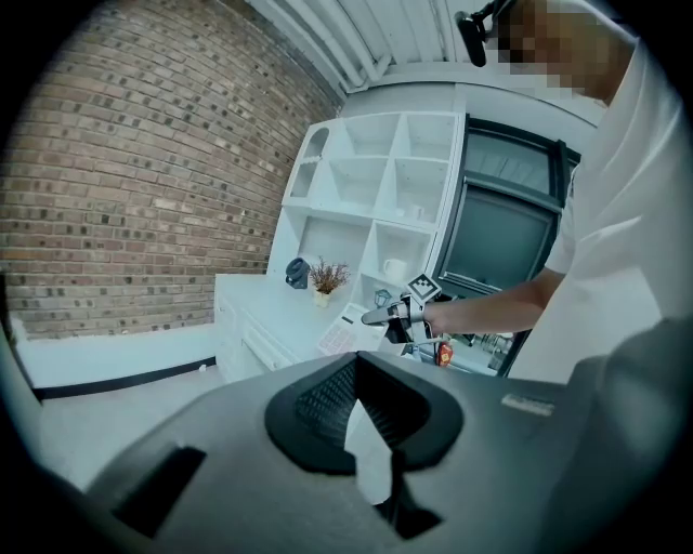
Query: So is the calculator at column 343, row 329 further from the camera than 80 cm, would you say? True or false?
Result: False
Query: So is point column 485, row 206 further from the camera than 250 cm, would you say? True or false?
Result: False
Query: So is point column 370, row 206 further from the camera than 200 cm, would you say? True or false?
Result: False
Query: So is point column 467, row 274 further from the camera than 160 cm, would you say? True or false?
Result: False
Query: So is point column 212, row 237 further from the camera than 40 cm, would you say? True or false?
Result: True
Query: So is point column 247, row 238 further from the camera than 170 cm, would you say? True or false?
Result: False
